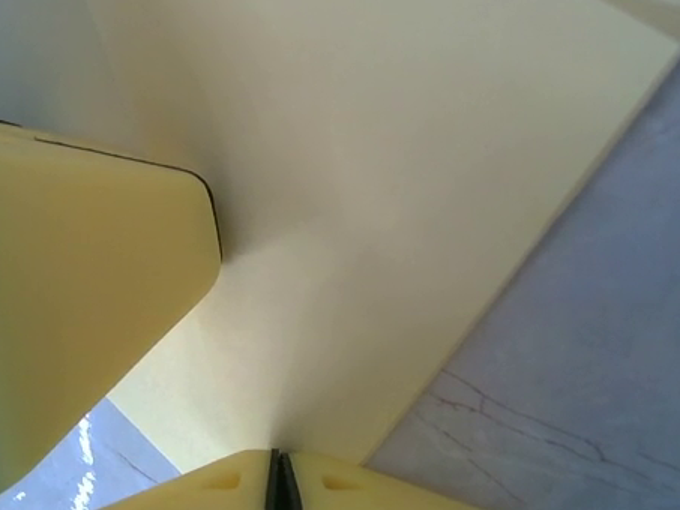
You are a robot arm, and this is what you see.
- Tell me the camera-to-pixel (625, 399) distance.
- 6.3 cm
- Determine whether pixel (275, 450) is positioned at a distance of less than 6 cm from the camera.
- no
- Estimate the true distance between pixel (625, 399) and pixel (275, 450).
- 5.0 cm
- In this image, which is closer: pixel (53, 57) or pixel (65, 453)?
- pixel (53, 57)
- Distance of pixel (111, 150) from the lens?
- 8.9 cm
